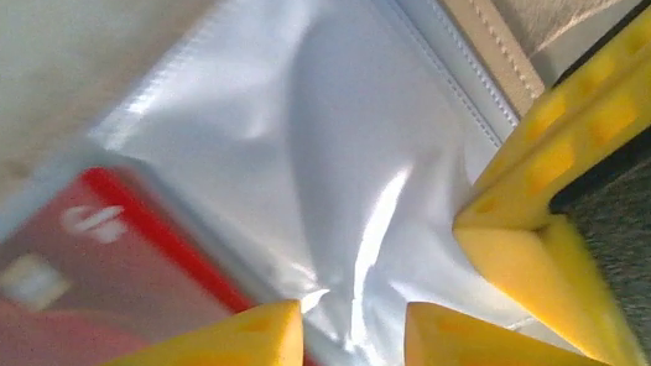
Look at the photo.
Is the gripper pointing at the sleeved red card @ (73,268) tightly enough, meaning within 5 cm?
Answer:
No.
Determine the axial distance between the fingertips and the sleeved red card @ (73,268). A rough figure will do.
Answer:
2 cm.
